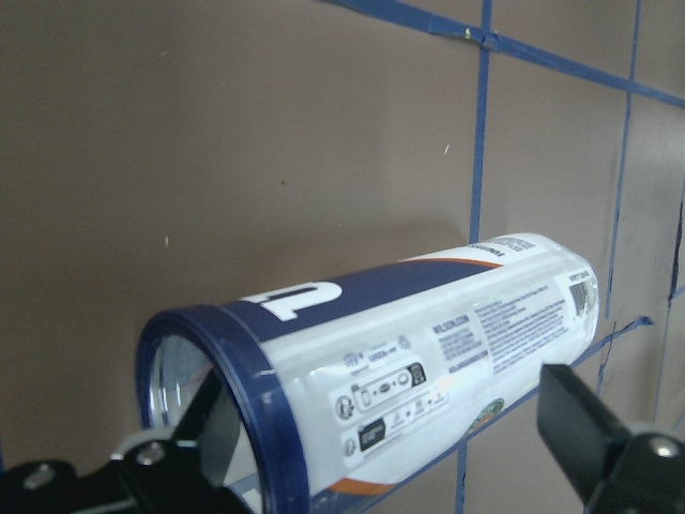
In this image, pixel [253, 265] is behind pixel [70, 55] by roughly 5 centimetres.
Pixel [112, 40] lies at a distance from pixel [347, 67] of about 9 centimetres.
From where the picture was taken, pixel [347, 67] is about 21 centimetres away.
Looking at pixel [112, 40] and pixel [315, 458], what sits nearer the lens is pixel [315, 458].
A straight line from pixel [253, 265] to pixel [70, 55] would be 9 centimetres long.
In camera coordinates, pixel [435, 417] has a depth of 15 centimetres.
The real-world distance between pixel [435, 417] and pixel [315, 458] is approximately 5 centimetres.
